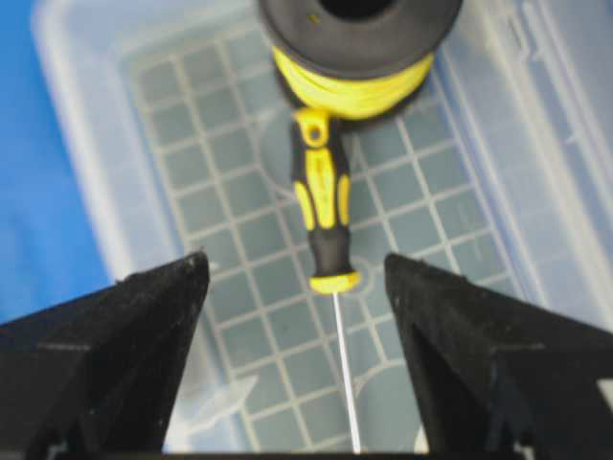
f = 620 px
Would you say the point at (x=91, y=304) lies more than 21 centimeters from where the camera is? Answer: No.
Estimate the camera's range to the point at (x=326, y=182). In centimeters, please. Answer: About 29.3 centimeters.
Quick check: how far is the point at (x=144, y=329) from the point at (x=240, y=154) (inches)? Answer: About 9.0 inches.
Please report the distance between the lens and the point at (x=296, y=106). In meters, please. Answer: About 0.324 meters.
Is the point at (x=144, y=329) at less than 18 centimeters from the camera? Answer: Yes.
